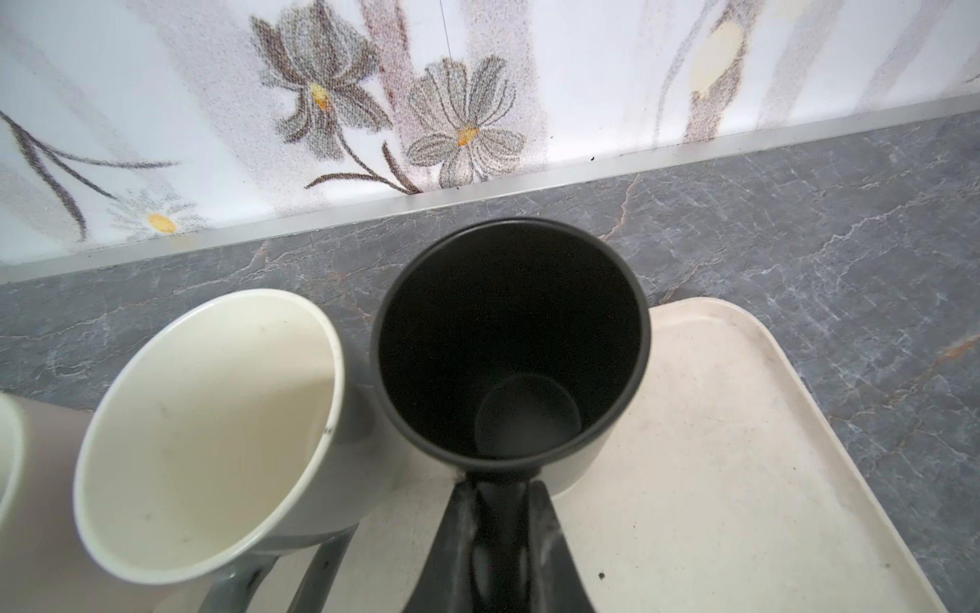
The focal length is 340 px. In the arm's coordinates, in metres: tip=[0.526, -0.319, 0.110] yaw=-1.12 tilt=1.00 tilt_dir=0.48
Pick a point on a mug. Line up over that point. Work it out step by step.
Mug: pixel (199, 492)
Going straight down, the gripper lands at: (499, 496)
Gap right in the image ≈ -0.109 m
Gap up in the image ≈ 0.003 m
Image right, in the arm's axes = (cos(yaw), sin(yaw)) = (cos(-1.12), sin(-1.12)) = (0.436, -0.900)
Image up, in the arm's axes = (-sin(yaw), cos(yaw)) = (0.900, 0.436)
Move = gap right × image right + gap up × image up = -0.109 × (0.436, -0.900) + 0.003 × (0.900, 0.436) = (-0.045, 0.099) m
Target = tip + move = (0.526, -0.319) + (-0.045, 0.099) = (0.481, -0.220) m
Length of the move = √((-0.045)² + 0.099²) = 0.109 m
Lined up before the move (within 0.02 m)? 0.109 ≥ 0.02, so no
